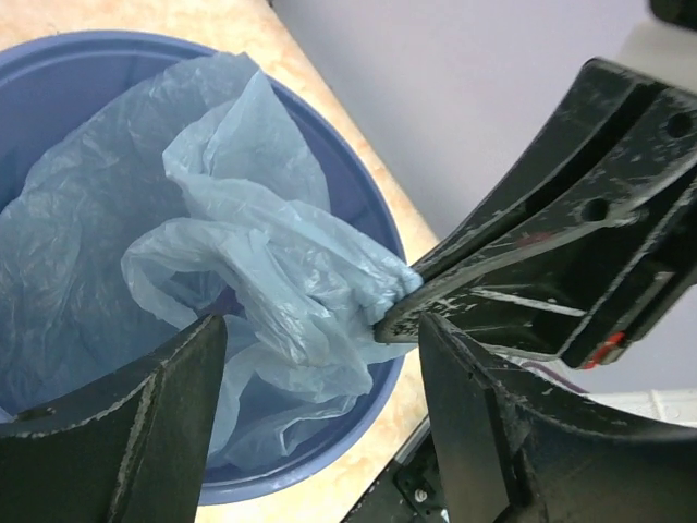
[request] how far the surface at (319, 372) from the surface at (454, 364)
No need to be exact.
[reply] approximately 0.08 m
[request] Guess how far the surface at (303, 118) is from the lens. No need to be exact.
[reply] approximately 0.31 m
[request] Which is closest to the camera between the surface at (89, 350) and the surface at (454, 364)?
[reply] the surface at (454, 364)
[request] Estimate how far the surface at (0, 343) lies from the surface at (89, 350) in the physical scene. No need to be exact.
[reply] approximately 0.04 m
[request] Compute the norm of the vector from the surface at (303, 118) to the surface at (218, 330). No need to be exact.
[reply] approximately 0.21 m
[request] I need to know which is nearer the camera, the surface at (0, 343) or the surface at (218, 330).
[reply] the surface at (218, 330)
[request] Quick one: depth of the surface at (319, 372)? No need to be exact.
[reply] approximately 0.17 m
